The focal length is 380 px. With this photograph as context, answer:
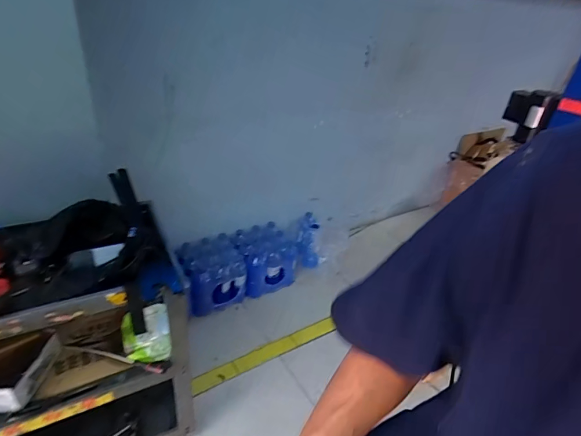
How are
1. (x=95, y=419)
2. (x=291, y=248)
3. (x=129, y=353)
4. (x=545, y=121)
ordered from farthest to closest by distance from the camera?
1. (x=291, y=248)
2. (x=545, y=121)
3. (x=95, y=419)
4. (x=129, y=353)

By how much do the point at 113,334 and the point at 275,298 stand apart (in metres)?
0.962

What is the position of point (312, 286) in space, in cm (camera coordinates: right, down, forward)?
(12.8, 39.0, 215.0)

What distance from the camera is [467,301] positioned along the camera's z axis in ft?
0.801

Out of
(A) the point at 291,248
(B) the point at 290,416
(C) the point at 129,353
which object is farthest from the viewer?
(A) the point at 291,248

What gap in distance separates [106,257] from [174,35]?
0.817m

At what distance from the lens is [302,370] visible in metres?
1.644

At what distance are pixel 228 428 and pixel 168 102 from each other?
1.330 meters

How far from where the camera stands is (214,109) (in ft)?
6.306

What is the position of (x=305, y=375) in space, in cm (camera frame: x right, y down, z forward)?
(6.6, 67.8, 161.9)

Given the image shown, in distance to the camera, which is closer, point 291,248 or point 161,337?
point 161,337

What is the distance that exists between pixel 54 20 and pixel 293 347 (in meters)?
1.515

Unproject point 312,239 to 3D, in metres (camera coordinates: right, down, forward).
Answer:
(0.127, 0.123, 2.193)

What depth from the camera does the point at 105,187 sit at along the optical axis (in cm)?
119.7

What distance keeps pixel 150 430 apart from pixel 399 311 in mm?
1261

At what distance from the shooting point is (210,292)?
1.793 m

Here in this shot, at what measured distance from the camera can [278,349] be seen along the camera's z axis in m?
1.752

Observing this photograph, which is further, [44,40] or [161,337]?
[161,337]

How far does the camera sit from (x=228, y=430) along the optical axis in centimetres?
138.9

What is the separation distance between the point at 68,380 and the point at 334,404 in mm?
921

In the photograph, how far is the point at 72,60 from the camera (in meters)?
0.958

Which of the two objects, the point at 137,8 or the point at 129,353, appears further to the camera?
the point at 137,8

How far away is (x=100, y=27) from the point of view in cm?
130.9
